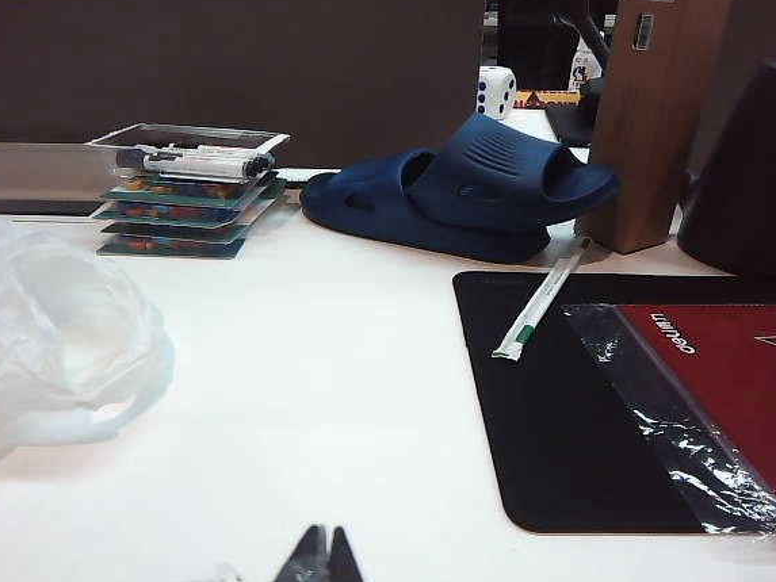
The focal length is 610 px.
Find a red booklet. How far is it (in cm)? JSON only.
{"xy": [737, 357], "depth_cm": 42.1}
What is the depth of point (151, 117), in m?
0.732
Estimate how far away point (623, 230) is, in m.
0.593
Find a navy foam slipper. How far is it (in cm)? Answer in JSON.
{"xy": [481, 199], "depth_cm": 55.1}
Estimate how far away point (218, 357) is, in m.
0.425
